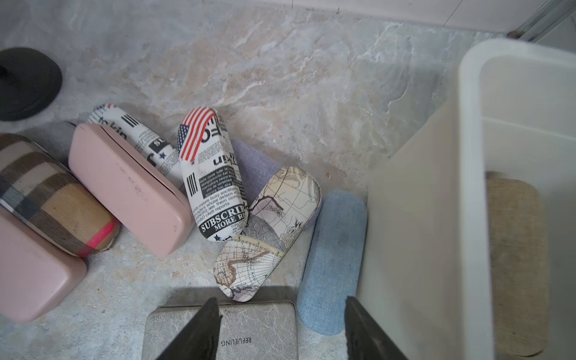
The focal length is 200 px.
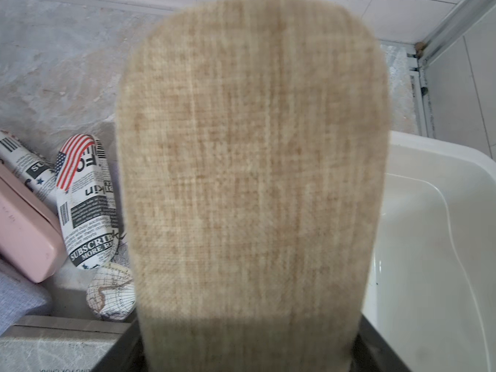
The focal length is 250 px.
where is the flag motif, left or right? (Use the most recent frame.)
Left
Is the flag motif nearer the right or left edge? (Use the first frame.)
Left
